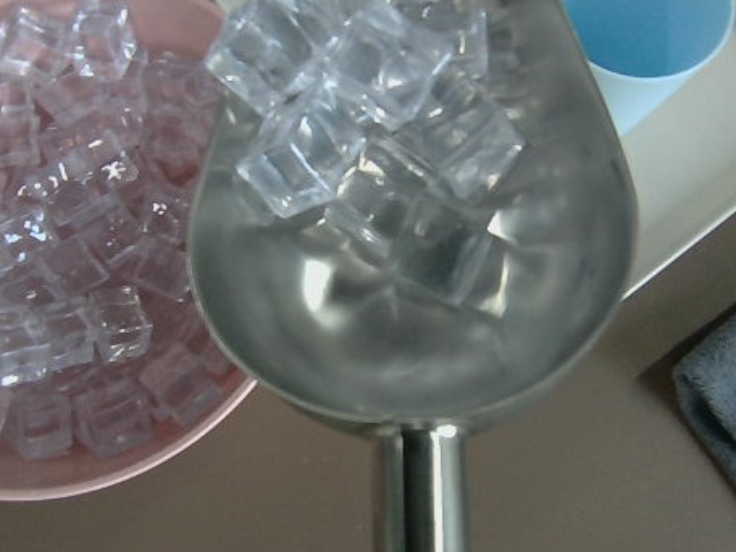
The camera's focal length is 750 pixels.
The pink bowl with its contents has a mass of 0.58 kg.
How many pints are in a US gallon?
8 pints
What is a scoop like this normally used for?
Scooping and moving loose items
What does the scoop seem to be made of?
It seems to be made of shiny metal, possibly stainless steel.
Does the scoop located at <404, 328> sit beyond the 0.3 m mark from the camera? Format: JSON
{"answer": false}
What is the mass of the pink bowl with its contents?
Its mass is 0.58 kg.
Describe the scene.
A shiny metal scoop holds several clear cubes that look like ice. To its left is a pink bowl full of similar cubes. A blue cup-like container sits on a pale surface at the upper right, and part of a grey cloth shows at the right edge.
